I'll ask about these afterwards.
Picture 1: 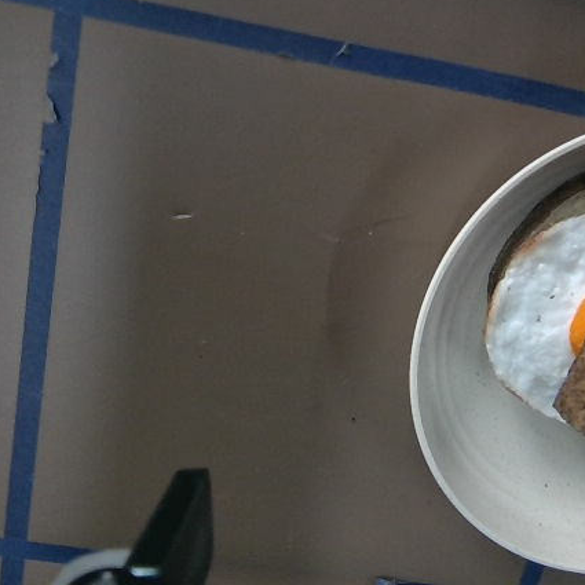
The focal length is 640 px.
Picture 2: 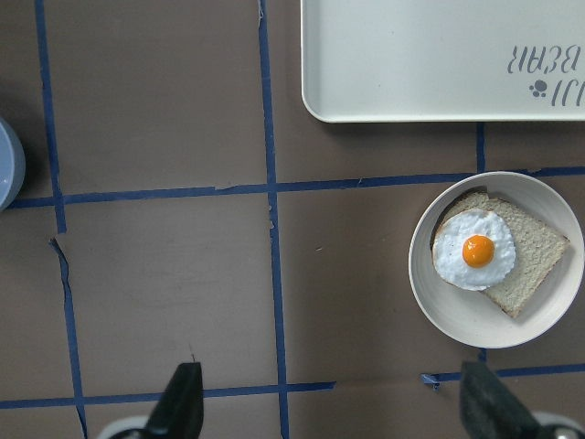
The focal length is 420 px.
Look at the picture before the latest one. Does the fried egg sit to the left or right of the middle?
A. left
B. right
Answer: B
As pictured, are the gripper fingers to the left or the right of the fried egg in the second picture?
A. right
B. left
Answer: B
